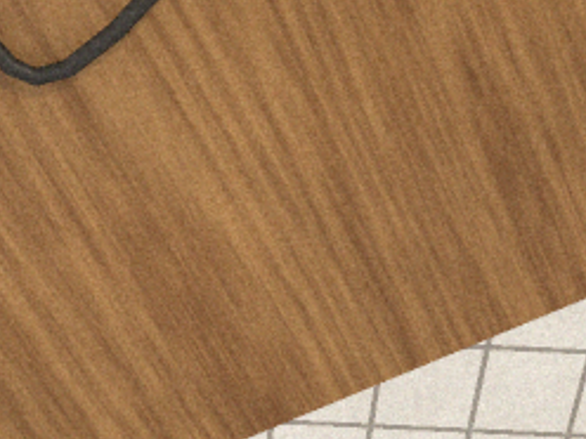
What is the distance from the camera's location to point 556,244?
1.149 feet

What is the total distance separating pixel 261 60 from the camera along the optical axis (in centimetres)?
31.8

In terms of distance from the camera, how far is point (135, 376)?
1.181 ft

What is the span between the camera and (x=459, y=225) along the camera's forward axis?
0.345 metres

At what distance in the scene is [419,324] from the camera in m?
0.359

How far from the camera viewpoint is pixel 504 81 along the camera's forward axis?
326 millimetres

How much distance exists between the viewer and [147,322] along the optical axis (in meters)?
0.352
